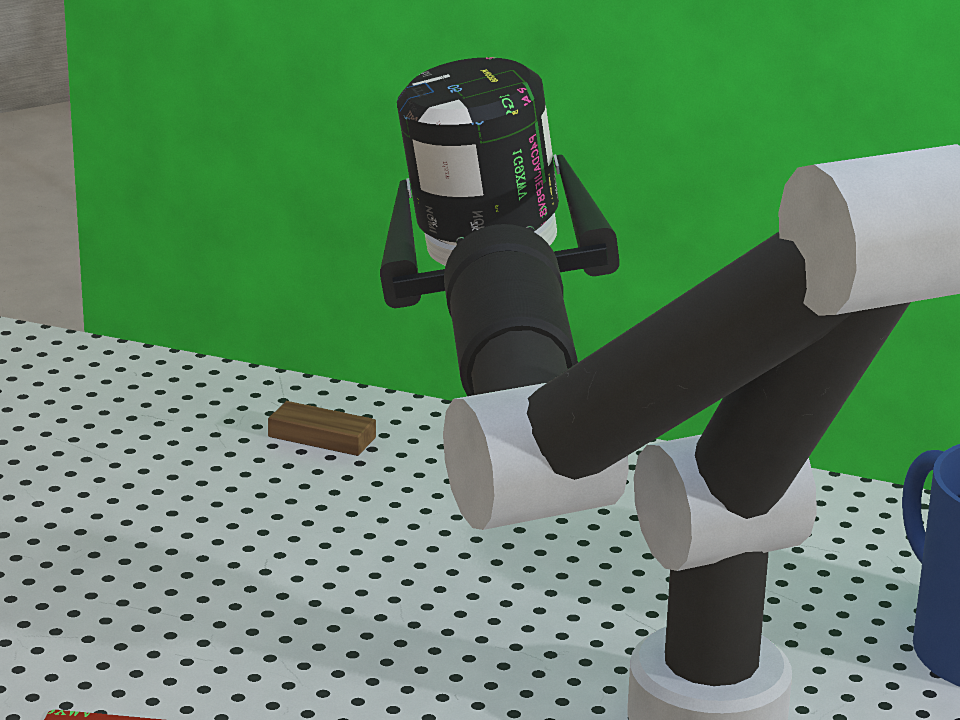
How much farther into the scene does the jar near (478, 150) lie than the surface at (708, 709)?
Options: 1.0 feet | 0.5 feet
0.5 feet
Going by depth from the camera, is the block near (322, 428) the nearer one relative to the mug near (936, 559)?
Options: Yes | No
No
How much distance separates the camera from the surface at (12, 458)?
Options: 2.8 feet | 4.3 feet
4.3 feet
